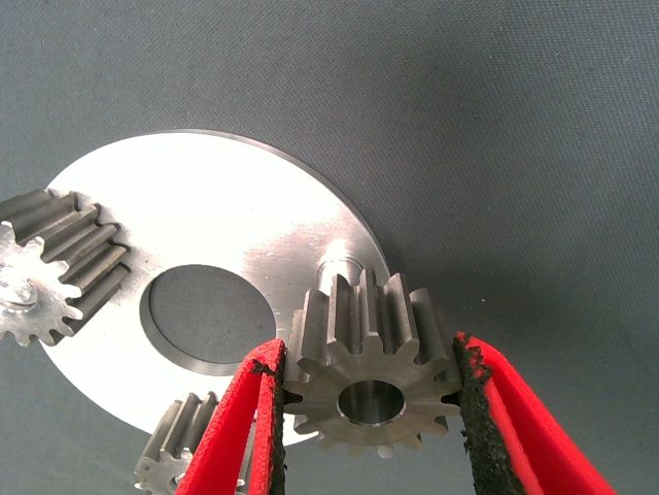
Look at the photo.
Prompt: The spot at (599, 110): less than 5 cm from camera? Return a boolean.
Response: false

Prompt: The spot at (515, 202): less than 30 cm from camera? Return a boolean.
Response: true

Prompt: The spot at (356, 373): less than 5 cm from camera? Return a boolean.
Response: false

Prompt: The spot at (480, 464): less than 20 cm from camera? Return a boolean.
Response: true

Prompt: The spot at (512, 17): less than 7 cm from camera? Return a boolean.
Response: false

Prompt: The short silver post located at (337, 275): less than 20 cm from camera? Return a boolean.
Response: true

